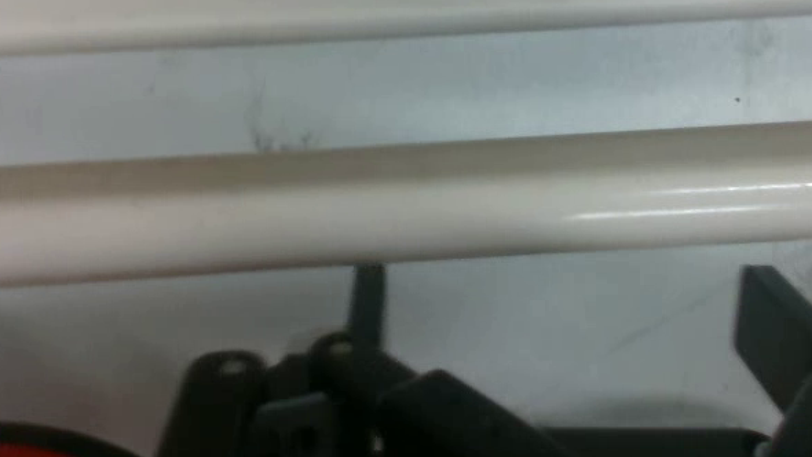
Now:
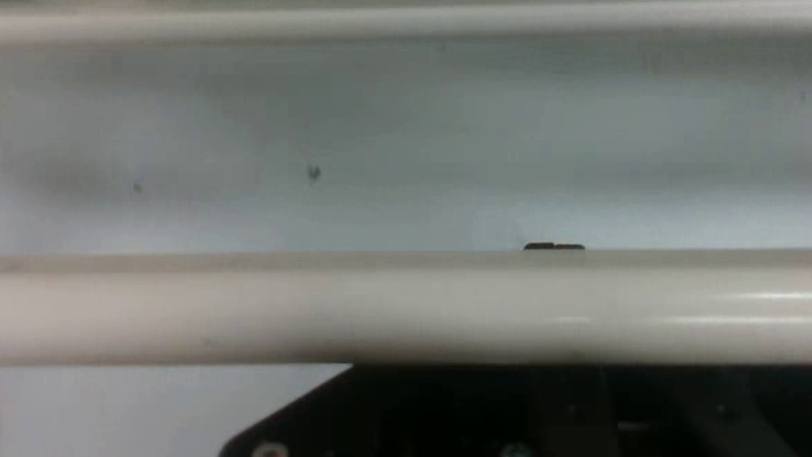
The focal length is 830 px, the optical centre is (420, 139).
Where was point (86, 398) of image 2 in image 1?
out of view
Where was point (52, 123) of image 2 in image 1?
out of view
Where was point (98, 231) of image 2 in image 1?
out of view
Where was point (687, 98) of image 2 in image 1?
out of view
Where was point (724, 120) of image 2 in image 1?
out of view
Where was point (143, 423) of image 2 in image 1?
out of view
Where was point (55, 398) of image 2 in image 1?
out of view
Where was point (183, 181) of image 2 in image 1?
out of view
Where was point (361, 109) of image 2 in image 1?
out of view
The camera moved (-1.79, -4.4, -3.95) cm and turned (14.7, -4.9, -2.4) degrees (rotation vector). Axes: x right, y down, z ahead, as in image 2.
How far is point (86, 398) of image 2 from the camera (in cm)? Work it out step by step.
Same point in image 1: out of view, so can't triangulate
Depth by eye ≈ 32.5 cm
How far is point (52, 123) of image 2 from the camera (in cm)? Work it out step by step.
Same point in image 1: out of view, so can't triangulate
Depth by eye ≈ 38.9 cm
